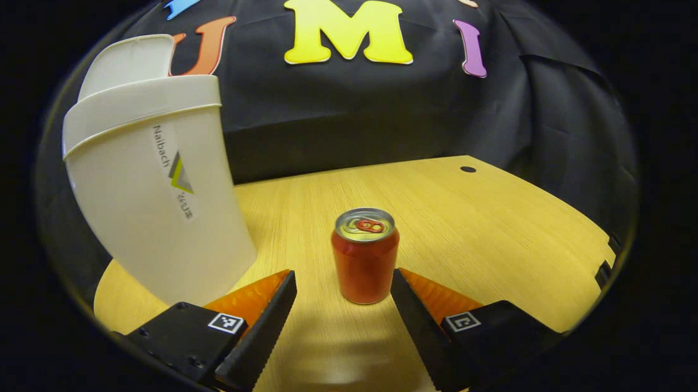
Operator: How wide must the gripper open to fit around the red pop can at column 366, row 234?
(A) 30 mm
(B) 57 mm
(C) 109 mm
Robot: (B)
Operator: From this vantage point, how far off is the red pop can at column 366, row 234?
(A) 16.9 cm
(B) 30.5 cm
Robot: (A)
